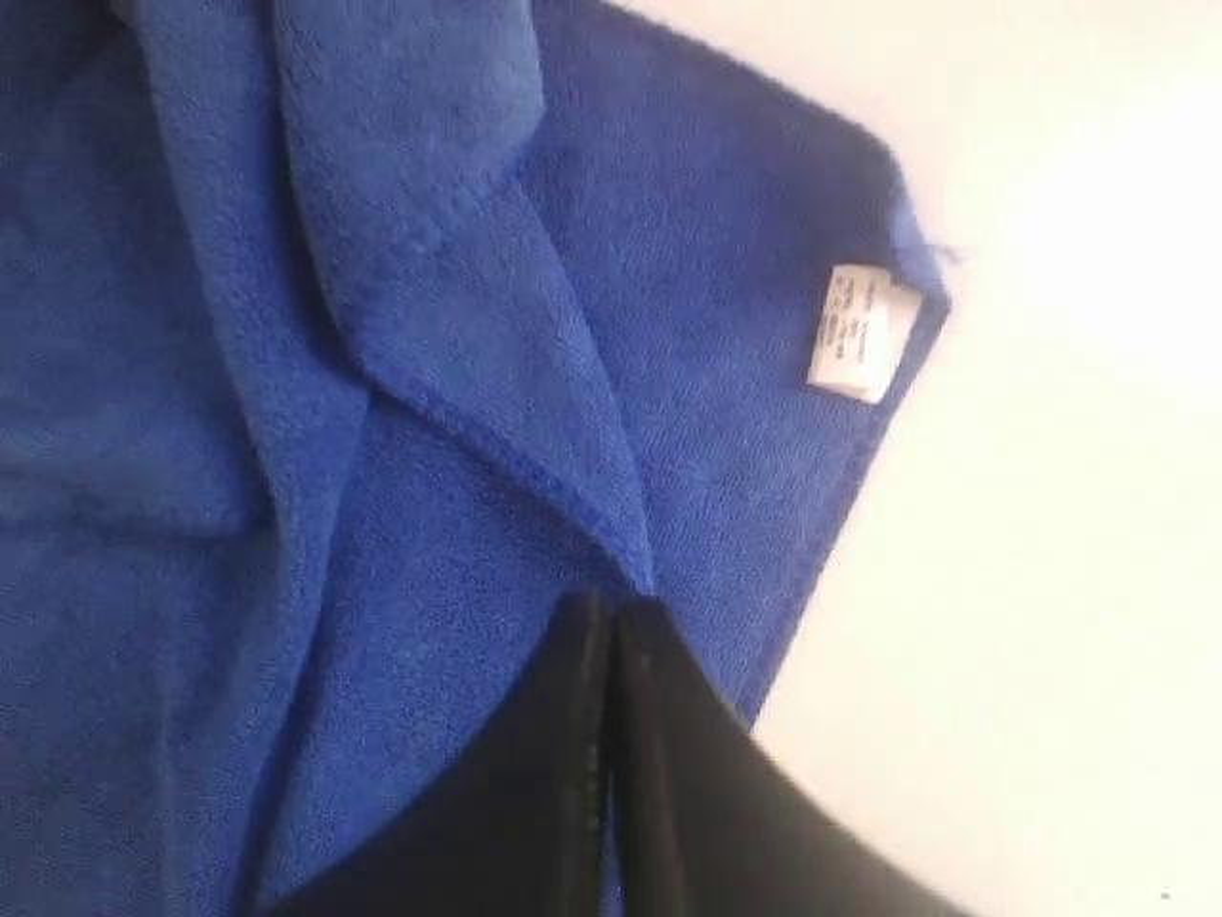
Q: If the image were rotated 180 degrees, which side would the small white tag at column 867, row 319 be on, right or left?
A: Left
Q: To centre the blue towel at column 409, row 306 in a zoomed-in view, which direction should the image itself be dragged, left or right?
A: Right
